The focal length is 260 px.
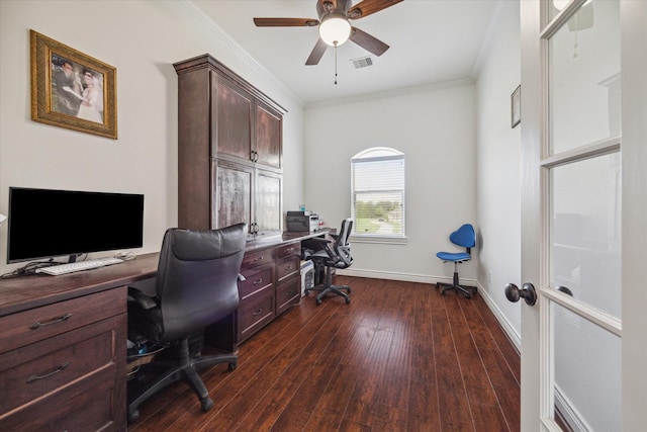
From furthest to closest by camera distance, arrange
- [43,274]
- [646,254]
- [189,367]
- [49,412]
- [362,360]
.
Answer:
[362,360] → [189,367] → [43,274] → [49,412] → [646,254]

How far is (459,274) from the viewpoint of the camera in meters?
3.80

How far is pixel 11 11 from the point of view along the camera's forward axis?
1.41 metres

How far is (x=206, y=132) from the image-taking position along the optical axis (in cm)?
217

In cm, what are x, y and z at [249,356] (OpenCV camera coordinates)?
(-59, 112, 204)

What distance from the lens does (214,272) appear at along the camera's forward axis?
1.56m

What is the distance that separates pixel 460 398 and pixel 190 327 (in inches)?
67.1

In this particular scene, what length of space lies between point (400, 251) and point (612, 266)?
3.57 metres

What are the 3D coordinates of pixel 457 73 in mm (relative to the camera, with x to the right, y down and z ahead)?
(1880, -2001, 3584)

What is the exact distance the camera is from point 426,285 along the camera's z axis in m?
3.87

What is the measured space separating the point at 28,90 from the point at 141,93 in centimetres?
68

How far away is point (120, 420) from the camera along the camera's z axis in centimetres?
129

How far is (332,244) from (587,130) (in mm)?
2775

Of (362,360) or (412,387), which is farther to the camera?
(362,360)

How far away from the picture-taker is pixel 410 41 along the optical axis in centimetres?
293

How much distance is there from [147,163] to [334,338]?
2.20 meters

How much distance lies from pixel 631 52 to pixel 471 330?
258 centimetres

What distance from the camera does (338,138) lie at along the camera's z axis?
447 cm

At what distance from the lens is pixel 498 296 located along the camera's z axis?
2.69 metres

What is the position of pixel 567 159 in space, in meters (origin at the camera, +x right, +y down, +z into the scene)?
(0.65, -0.15, 0.68)

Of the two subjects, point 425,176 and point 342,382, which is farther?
point 425,176

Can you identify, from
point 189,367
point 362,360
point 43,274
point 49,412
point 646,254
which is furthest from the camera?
point 362,360

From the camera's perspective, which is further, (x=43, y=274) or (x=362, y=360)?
(x=362, y=360)
